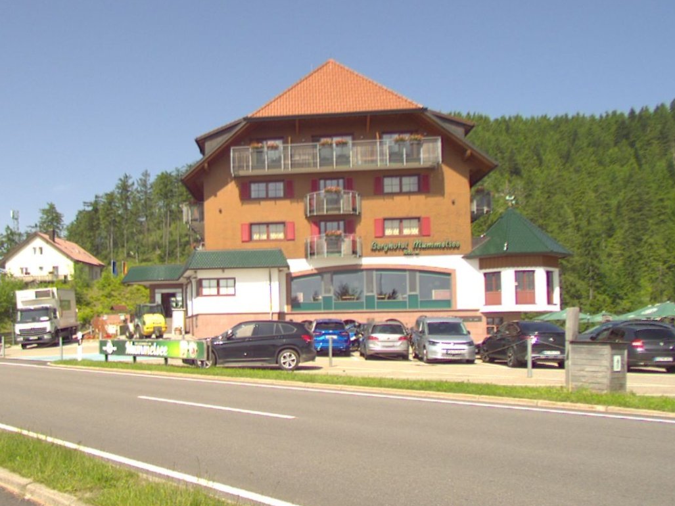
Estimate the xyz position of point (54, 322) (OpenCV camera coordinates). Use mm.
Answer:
(-18009, 4265, 39536)

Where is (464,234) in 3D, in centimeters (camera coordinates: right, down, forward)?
(830, -110, 4694)

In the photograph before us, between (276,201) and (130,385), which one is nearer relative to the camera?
(130,385)

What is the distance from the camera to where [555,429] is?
28.3 feet

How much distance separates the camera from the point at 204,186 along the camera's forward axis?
46231mm

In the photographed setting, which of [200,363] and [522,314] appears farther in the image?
[522,314]

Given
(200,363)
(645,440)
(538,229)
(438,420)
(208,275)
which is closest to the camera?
(645,440)

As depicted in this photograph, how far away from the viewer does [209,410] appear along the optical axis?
1014 cm

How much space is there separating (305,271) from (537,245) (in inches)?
583

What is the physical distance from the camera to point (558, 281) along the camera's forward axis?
47.0 meters

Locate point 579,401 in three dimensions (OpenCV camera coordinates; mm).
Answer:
(3690, 2277, 10983)

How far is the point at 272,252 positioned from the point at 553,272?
18551 mm

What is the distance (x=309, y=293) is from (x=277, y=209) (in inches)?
242

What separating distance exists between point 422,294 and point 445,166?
981 cm

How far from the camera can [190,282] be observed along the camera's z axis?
158 ft

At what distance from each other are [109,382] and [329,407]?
7.35 m

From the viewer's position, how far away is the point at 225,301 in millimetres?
44149

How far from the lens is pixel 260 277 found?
44532mm

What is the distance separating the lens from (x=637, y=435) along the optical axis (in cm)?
829

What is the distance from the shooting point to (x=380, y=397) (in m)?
12.3

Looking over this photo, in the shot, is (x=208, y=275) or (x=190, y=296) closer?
(x=208, y=275)

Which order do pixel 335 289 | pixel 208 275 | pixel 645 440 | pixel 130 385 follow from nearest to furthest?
pixel 645 440, pixel 130 385, pixel 208 275, pixel 335 289

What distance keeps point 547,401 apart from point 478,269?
36107mm
